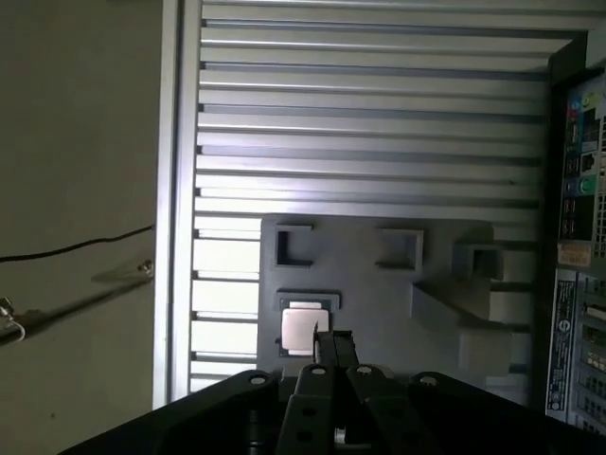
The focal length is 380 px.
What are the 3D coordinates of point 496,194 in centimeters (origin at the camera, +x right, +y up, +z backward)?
(18.3, 3.5, -35.2)

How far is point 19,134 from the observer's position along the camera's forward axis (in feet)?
3.874

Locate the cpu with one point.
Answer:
(300, 327)

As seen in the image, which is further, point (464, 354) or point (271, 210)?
point (271, 210)

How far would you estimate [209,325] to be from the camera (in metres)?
0.362

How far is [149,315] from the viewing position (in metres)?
1.201

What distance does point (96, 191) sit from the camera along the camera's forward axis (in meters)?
1.186

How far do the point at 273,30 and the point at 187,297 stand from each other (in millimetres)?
266

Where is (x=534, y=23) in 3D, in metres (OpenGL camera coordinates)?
(0.215, 0.195, -0.346)

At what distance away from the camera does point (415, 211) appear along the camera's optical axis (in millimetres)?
353

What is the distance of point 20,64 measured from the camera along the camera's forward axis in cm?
117.7

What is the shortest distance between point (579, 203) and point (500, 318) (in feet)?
0.409

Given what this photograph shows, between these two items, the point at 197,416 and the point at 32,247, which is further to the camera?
the point at 32,247

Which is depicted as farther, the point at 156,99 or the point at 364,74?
the point at 156,99

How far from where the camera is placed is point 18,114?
1180 millimetres

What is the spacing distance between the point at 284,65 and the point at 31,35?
126.8cm

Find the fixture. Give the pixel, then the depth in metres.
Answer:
(379, 294), 0.351 metres

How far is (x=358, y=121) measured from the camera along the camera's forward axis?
353 millimetres

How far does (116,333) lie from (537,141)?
1260 millimetres
